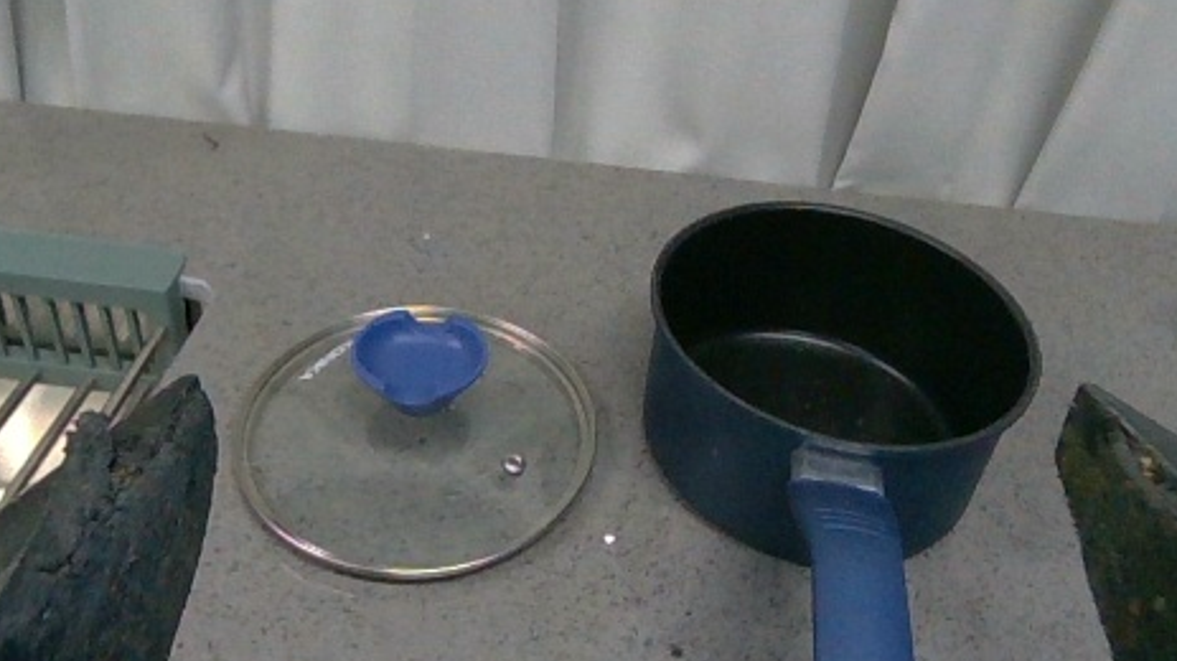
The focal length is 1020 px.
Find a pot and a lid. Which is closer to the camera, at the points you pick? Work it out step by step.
Pot: pixel (845, 367), depth ≈ 54.3 cm
Lid: pixel (430, 481), depth ≈ 46.6 cm
Depths: 46.6 < 54.3
Closer: lid
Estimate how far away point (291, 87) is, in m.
0.722
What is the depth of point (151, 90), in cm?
73.2
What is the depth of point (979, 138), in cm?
68.6
